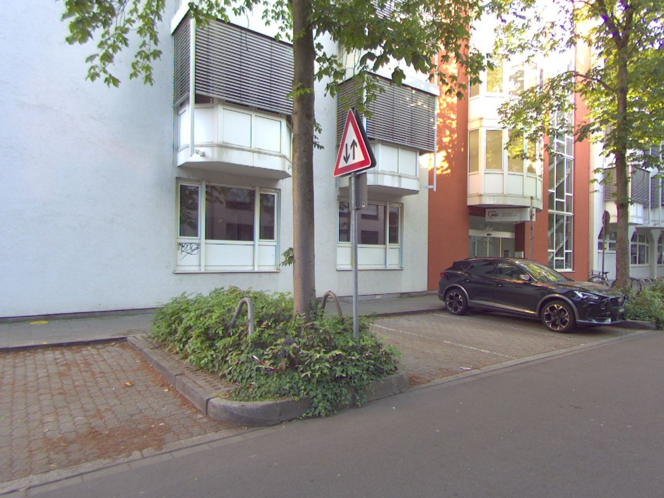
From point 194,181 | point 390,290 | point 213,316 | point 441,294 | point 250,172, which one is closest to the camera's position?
point 213,316

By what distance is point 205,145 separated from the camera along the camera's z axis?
918 cm

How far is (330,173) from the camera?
17.9 feet

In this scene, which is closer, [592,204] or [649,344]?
[649,344]

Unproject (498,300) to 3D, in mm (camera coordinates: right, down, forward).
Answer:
(4035, 1204, 10228)

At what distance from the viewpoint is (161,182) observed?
378 inches

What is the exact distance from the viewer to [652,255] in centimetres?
2878

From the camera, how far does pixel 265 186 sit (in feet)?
36.9

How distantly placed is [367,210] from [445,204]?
302 cm

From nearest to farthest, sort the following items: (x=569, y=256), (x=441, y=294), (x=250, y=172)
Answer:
(x=250, y=172)
(x=441, y=294)
(x=569, y=256)

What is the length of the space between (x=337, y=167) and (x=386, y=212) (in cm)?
1078

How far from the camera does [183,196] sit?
45.3ft

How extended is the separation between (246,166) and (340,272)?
4344 millimetres

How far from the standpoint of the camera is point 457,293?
11160 mm

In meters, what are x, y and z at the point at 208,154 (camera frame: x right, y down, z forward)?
(-2.66, -1.95, 9.12)

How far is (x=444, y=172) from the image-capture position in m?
15.9

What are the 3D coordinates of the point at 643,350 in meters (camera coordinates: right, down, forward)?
(5.20, 1.63, 7.04)

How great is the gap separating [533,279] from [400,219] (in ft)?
17.8

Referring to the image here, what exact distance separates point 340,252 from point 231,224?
12.4 ft

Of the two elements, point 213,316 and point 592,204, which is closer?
point 213,316

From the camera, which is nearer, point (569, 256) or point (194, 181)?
point (194, 181)

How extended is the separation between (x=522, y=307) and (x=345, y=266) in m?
5.11

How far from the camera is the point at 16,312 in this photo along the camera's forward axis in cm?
804
